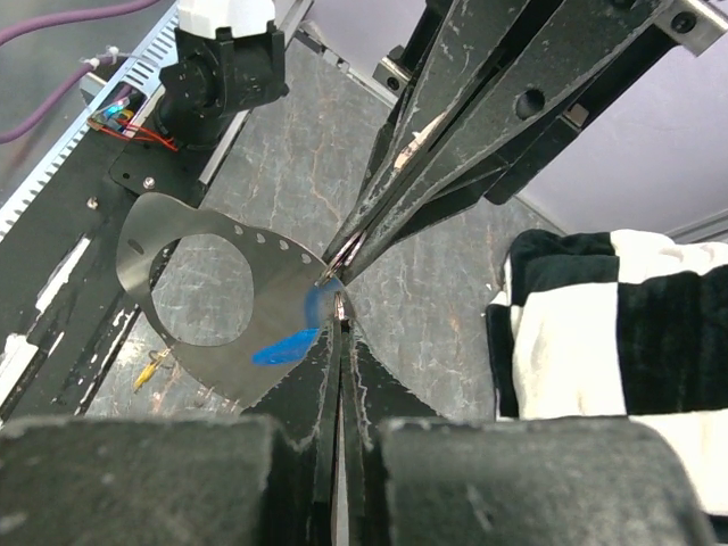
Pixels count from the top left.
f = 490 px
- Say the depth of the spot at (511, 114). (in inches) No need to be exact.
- around 6 in
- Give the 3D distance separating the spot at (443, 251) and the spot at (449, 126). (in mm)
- around 505 mm
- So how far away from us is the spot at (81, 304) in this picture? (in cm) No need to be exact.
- around 39 cm
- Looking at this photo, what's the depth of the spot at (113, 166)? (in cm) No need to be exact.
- around 43 cm
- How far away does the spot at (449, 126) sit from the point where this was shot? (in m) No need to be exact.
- around 0.15 m
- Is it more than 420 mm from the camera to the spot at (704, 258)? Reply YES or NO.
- YES
